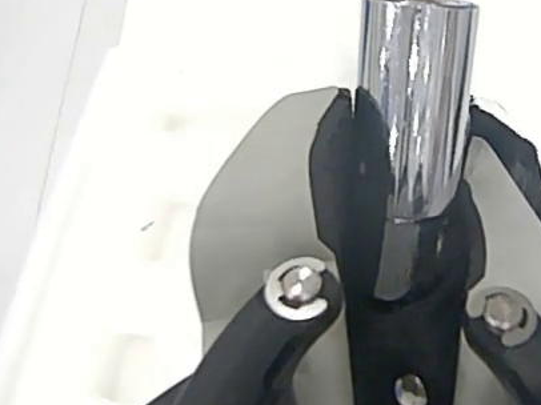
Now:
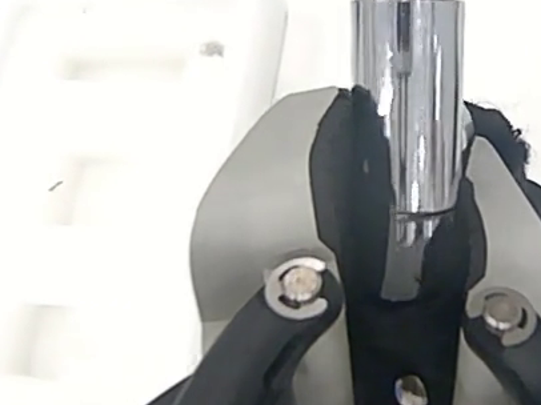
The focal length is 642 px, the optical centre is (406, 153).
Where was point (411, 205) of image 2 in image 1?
moved
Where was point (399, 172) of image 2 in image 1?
moved
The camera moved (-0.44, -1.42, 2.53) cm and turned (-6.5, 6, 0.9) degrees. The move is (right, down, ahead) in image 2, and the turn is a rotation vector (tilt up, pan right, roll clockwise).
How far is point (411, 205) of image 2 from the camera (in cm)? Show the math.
In image 1: it moved, so can't triangulate
Depth by eye ≈ 10.6 cm
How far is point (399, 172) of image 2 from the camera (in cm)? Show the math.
In image 1: it moved, so can't triangulate
Depth by eye ≈ 10.6 cm
